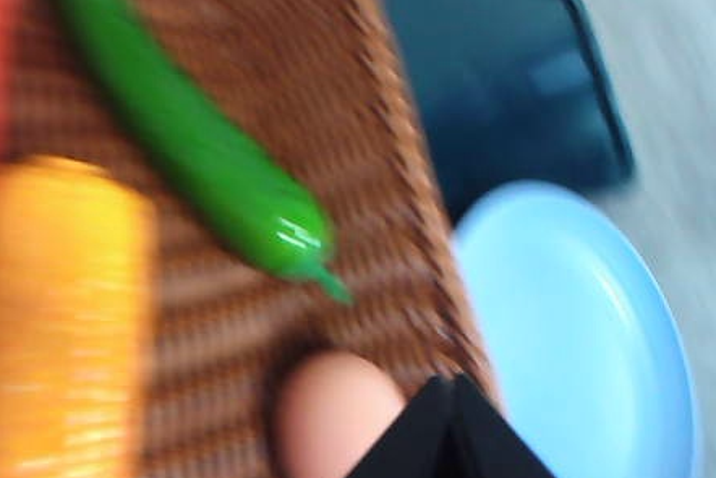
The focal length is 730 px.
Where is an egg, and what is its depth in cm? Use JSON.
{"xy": [337, 402], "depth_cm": 24.7}
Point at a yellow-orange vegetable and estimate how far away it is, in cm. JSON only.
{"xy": [39, 358], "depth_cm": 17.7}
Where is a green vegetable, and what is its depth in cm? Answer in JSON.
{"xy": [248, 200], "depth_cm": 24.8}
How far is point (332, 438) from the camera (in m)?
0.239
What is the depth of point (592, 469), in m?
0.388
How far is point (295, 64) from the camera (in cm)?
29.5
